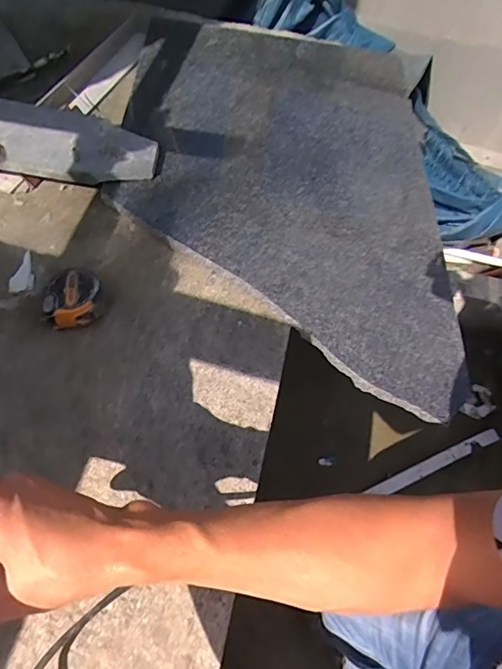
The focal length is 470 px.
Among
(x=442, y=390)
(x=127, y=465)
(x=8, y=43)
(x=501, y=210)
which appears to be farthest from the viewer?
(x=501, y=210)

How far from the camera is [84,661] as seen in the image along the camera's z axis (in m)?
0.426

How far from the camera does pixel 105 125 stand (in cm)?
70.6

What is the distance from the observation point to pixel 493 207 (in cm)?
146.1

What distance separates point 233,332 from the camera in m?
0.602

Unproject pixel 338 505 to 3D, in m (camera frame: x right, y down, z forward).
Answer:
(0.065, 0.127, 0.351)

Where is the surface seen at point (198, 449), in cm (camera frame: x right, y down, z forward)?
(-5.9, 13.0, 52.9)

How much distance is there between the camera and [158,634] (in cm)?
44.2

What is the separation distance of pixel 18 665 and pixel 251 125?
773mm

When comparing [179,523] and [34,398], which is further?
[34,398]

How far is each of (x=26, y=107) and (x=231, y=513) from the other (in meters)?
0.673

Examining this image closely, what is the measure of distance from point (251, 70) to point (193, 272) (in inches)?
18.64

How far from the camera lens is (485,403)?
4.936 feet

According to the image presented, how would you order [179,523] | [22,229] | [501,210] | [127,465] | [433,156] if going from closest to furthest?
[179,523], [127,465], [22,229], [433,156], [501,210]

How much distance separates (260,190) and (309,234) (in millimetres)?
105

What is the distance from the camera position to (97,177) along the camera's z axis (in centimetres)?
66.3

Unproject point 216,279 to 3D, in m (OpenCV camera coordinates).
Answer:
(-0.048, -0.077, 0.644)

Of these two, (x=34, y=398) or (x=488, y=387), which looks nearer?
(x=34, y=398)

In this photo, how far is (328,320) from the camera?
608 mm

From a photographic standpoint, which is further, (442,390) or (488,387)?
(488,387)

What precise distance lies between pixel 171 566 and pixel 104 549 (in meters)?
0.046

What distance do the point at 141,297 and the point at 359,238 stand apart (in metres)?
0.324

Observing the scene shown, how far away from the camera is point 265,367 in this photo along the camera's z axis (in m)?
0.586
